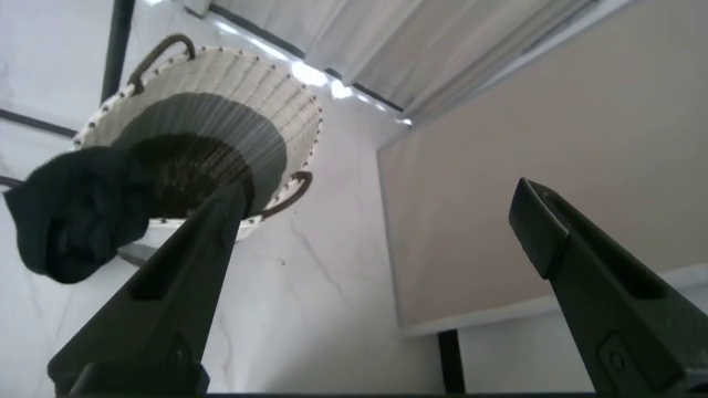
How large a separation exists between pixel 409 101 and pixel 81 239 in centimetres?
155.9

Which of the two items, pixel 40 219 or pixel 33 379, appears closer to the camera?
pixel 40 219

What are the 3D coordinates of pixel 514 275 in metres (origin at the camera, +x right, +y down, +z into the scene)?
(0.474, 0.222, 1.041)

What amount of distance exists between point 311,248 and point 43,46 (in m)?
0.92

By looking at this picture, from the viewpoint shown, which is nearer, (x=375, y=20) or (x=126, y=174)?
(x=126, y=174)

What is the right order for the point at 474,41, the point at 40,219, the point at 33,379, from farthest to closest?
the point at 474,41 → the point at 33,379 → the point at 40,219

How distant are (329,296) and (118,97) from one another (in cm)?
82.5

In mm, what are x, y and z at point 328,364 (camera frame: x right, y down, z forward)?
(-73, 493, 1070)

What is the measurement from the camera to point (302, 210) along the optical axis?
1.23 meters

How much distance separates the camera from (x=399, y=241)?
138.7 cm

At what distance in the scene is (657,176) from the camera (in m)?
0.85

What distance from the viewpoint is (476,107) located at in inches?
50.90

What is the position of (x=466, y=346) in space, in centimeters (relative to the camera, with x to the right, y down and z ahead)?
(40.8, 52.5, 127.6)

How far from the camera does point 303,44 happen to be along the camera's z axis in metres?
1.48

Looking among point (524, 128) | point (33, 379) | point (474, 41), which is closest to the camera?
point (33, 379)

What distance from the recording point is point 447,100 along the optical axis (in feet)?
5.70

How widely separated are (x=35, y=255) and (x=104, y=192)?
14.1 centimetres

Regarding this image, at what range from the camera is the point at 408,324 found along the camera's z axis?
126.7cm

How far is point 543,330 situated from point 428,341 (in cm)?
43.8

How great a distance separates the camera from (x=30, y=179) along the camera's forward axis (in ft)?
1.38

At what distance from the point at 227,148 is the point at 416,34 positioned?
962 millimetres

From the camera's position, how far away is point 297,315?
3.499ft
